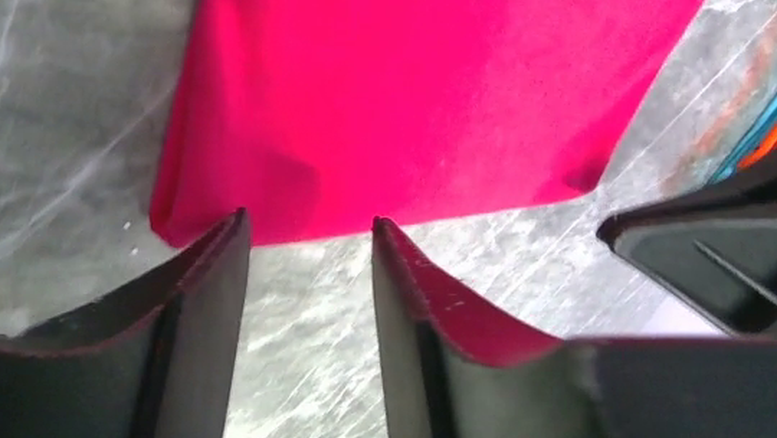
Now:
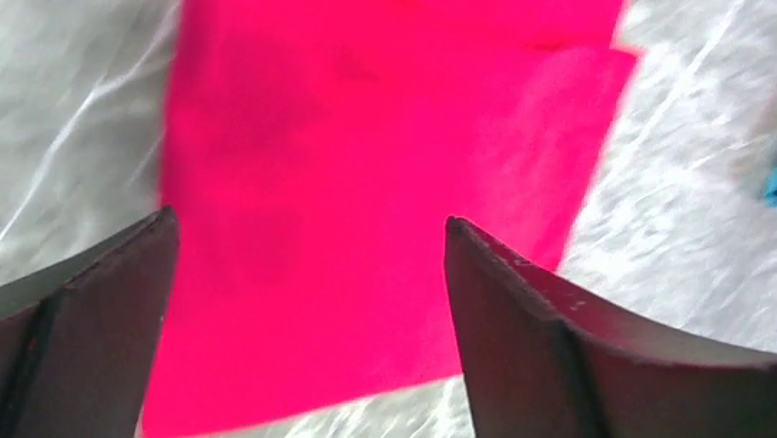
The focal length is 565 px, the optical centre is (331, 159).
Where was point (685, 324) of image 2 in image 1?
[599, 314]
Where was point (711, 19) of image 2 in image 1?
[733, 47]
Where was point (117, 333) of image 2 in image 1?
on the gripper
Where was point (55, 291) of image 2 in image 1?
on the gripper
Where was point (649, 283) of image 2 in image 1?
[596, 276]
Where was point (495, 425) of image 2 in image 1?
on the gripper
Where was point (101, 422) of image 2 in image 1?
on the gripper
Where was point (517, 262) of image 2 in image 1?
on the gripper
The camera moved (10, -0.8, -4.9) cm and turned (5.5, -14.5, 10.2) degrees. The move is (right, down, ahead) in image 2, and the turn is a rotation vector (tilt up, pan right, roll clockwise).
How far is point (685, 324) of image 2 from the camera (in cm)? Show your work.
Same point in image 1: (599, 314)
Lens distortion: small
Without the rotation = (599, 314) rotated by (-5.5, 14.5, -10.2) degrees = (852, 333)
Shift in x = 852 - 685 = 167 px
Pixels from centre = 852 - 331 = 521 px
Depth = (focal length · move right - pixels from centre · move ahead) / shift = (565 · 10 - 521 · (-4.9)) / 167 = (5650 - (-2552.9)) / 167 = 8202.9 / 167 = 49.1 cm
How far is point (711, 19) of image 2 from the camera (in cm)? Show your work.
Same point in image 1: (733, 47)
Lens distortion: small
Without the rotation = (733, 47) rotated by (-5.5, 14.5, -10.2) degrees = (956, -18)
Shift in x = 956 - 711 = 245 px
Pixels from centre = 956 - 331 = 625 px
Depth = (focal length · move right - pixels from centre · move ahead) / shift = (565 · 10 - 625 · (-4.9)) / 245 = (5650 - (-3062.5)) / 245 = 8712.5 / 245 = 35.6 cm
